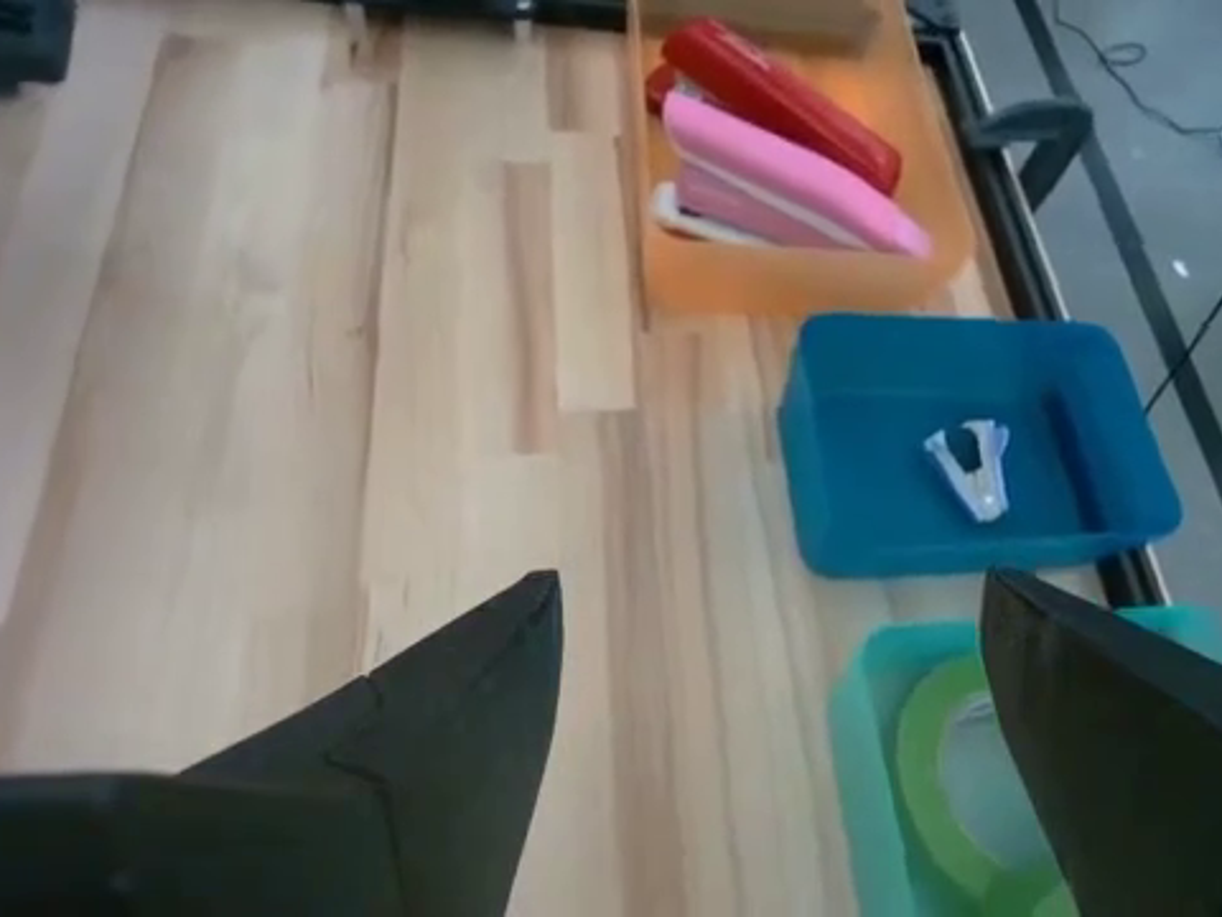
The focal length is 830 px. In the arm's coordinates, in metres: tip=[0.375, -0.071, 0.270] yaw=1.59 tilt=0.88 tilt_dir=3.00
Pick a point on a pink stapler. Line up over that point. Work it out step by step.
Pink stapler: at (757, 182)
Going straight down, the gripper lands at: (603, 821)
Error right in the picture ~ 0.058 m
Error up in the picture ~ 0.323 m
Picture right, in the arm's axes = (cos(yaw), sin(yaw)) = (cos(1.59), sin(1.59)) = (-0.019, 1.000)
Picture up, in the arm's axes = (-sin(yaw), cos(yaw)) = (-1.000, -0.019)
Move = error right * picture right + error up * picture up = 0.058 * (-0.019, 1.000) + 0.323 * (-1.000, -0.019) = (-0.324, 0.052) m
Goal = tip + move = (0.375, -0.071) + (-0.324, 0.052) = (0.051, -0.019) m
Distance to move = sqrt((-0.324)**2 + 0.052**2) = 0.328 m
Already lined up (within 0.02 m)? 0.328 >= 0.02, so no
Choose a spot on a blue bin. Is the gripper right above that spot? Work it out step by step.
Blue bin: at (894, 373)
Going straight down, the gripper lands at: (603, 821)
Error right in the picture ~ 0.145 m
Error up in the picture ~ 0.232 m
Picture right, in the arm's axes = (cos(yaw), sin(yaw)) = (cos(1.59), sin(1.59)) = (-0.019, 1.000)
Picture up, in the arm's axes = (-sin(yaw), cos(yaw)) = (-1.000, -0.019)
Move = error right * picture right + error up * picture up = 0.145 * (-0.019, 1.000) + 0.232 * (-1.000, -0.019) = (-0.235, 0.141) m
Goal = tip + move = (0.375, -0.071) + (-0.235, 0.141) = (0.140, 0.070) m
Distance to move = sqrt((-0.235)**2 + 0.141**2) = 0.274 m
Lined up (within 0.02 m)? 0.274 >= 0.02, so no
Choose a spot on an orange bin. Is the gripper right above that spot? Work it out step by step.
Orange bin: at (701, 276)
Going straight down, the gripper lands at: (603, 821)
Error right in the picture ~ 0.032 m
Error up in the picture ~ 0.271 m
Picture right, in the arm's axes = (cos(yaw), sin(yaw)) = (cos(1.59), sin(1.59)) = (-0.019, 1.000)
Picture up, in the arm's axes = (-sin(yaw), cos(yaw)) = (-1.000, -0.019)
Move = error right * picture right + error up * picture up = 0.032 * (-0.019, 1.000) + 0.271 * (-1.000, -0.019) = (-0.272, 0.027) m
Goal = tip + move = (0.375, -0.071) + (-0.272, 0.027) = (0.103, -0.044) m
Distance to move = sqrt((-0.272)**2 + 0.027**2) = 0.273 m
Lined up (within 0.02 m)? 0.273 >= 0.02, so no
